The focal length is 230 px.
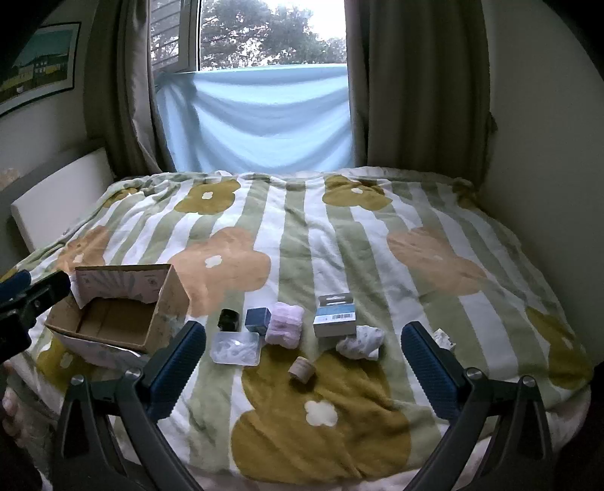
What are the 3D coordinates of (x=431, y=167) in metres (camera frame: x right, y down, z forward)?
(0.744, -0.508, 1.103)

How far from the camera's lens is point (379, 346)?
0.347m

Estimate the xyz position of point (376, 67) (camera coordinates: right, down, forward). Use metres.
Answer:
(0.368, -0.931, 0.806)

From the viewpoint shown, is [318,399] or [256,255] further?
[256,255]

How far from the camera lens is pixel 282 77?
98.6cm

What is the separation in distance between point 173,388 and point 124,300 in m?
0.521

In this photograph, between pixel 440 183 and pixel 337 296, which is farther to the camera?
pixel 440 183

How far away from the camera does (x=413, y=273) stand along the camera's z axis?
446 mm

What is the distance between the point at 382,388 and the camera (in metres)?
0.302

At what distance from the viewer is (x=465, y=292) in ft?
1.228

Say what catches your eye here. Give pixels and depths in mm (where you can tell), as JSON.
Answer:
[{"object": "grey-blue packaged box", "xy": [335, 316], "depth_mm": 373}, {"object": "flowered striped blanket", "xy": [340, 246], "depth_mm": 534}, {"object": "clear plastic case", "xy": [236, 348]}, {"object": "small tan roll", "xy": [302, 368], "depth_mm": 310}, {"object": "dark blue cube box", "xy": [258, 319], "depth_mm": 382}, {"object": "folded pink cloth", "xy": [285, 329], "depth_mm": 358}]

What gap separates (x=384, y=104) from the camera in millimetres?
927

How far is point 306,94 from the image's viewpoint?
1.045 metres

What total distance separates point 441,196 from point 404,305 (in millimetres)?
656

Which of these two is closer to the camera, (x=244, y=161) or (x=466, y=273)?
(x=466, y=273)

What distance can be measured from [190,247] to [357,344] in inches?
20.06

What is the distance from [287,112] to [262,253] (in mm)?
969

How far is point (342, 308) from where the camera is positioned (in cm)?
39.5
